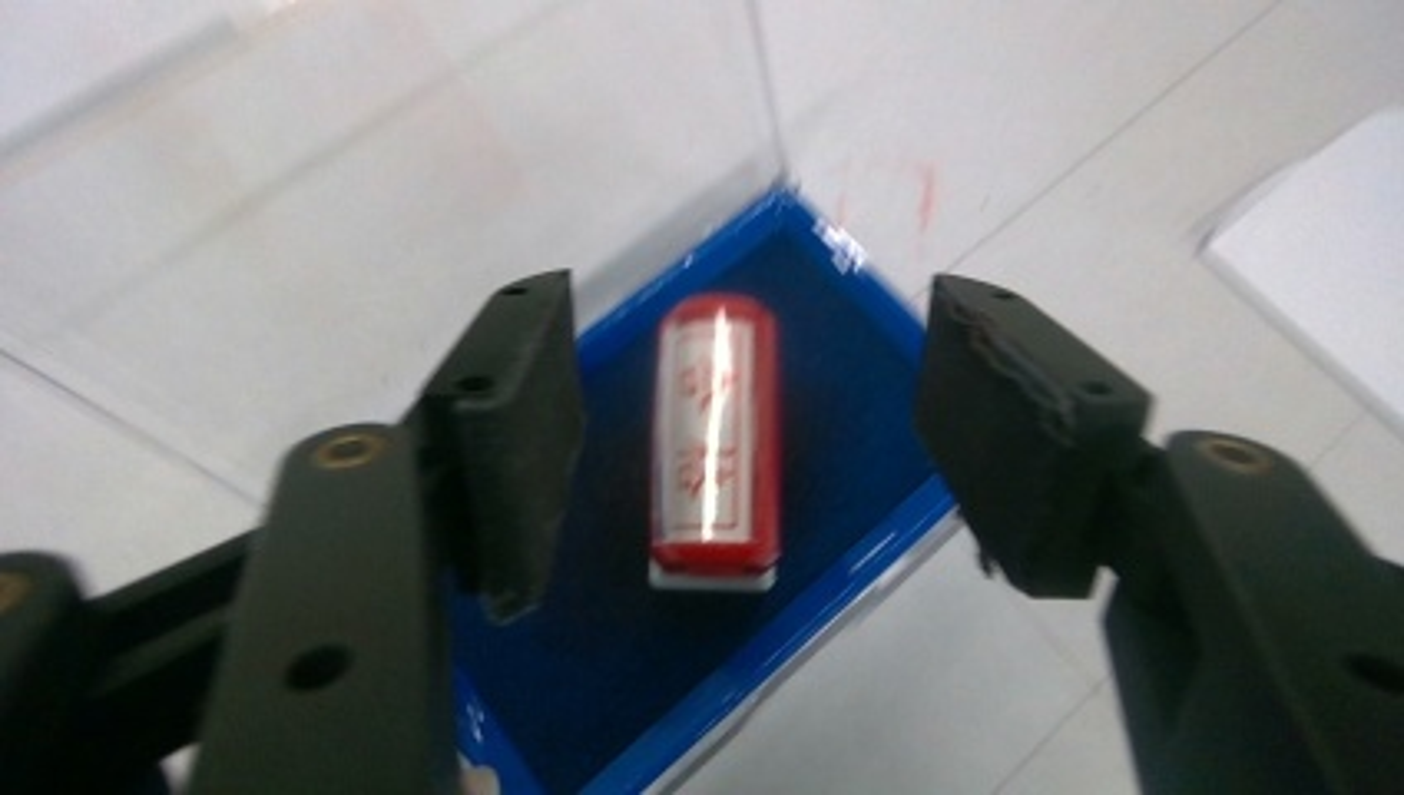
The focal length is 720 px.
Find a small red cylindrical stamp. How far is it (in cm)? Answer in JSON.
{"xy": [713, 501], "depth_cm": 12.9}
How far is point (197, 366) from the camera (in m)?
0.178
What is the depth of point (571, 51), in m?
0.207
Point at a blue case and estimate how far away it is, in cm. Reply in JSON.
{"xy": [610, 680], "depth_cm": 14.4}
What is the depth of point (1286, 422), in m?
0.174
